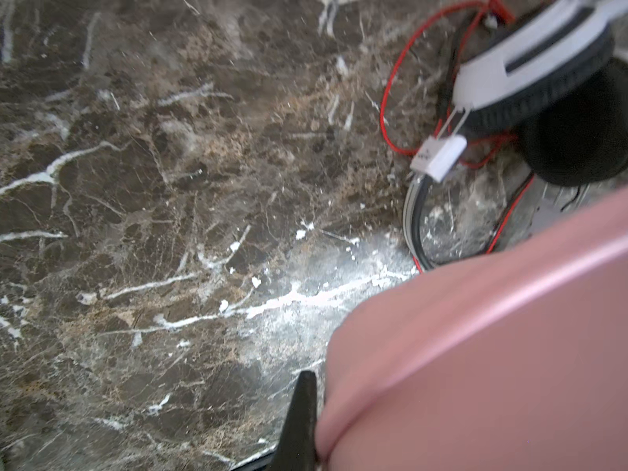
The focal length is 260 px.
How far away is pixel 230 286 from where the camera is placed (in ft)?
0.86

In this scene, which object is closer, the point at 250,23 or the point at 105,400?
the point at 250,23

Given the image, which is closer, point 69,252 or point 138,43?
point 138,43

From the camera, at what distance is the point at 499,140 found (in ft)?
0.88

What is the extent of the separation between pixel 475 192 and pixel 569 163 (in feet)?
0.25

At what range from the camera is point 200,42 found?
0.723 ft

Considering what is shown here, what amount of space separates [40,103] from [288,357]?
29.9cm

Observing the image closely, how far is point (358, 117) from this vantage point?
9.73 inches

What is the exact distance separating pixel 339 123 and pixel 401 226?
0.12 metres

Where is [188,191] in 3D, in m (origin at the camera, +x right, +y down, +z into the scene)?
(-0.113, -0.037, 0.242)

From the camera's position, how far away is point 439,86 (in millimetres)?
251

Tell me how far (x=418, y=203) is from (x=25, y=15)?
1.084 feet

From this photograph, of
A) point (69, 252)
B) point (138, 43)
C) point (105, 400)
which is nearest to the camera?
point (138, 43)

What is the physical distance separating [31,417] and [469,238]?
1.560 ft

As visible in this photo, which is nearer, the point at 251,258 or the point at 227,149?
the point at 227,149

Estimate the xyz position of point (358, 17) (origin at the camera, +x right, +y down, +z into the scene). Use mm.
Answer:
(40, -179, 230)

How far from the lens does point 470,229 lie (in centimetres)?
28.5

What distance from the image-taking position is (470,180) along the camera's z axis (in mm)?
273

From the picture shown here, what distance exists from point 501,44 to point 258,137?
0.20 m

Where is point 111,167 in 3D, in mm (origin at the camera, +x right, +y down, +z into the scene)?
(-172, -54, 230)

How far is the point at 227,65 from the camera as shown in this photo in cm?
22.6

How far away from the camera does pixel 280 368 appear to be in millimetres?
289

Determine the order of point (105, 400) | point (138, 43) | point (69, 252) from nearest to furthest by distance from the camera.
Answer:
1. point (138, 43)
2. point (69, 252)
3. point (105, 400)
